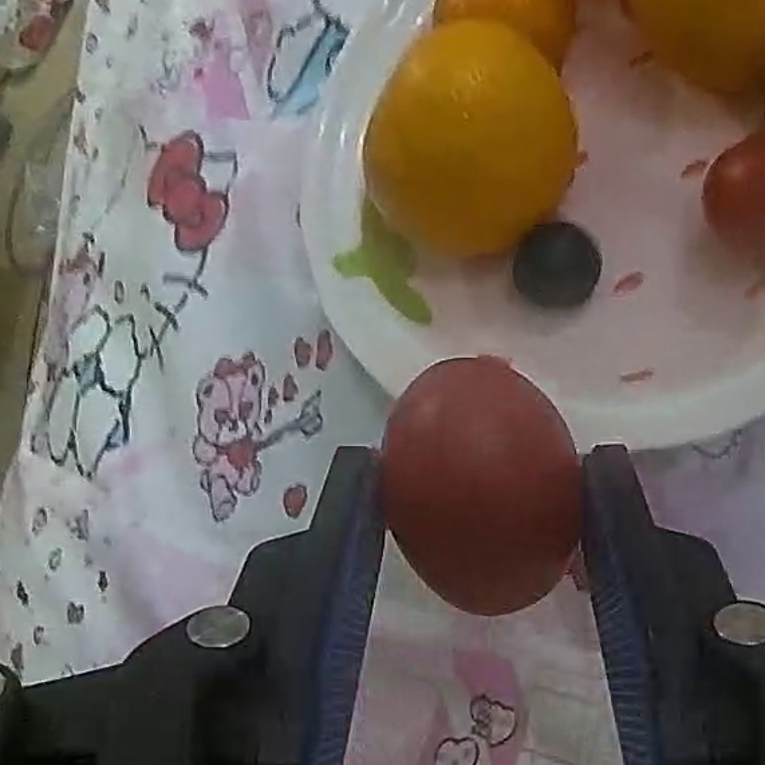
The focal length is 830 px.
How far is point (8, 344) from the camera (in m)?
1.329
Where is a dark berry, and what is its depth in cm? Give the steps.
Position in the image: (559, 260)
Edges: (524, 300), (590, 234)
Apparent span = √((590 - 524)² + (300 - 234)²) = 93 px
Physical span ≈ 2.5 cm
Distance = focal length × physical span / apparent span = 830 × 2.5 / 93 = 22.3 cm
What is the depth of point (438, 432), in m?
0.117
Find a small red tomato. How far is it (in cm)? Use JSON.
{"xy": [764, 186], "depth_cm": 18.0}
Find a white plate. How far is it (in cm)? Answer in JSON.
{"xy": [716, 346], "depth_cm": 18.9}
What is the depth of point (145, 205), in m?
0.296
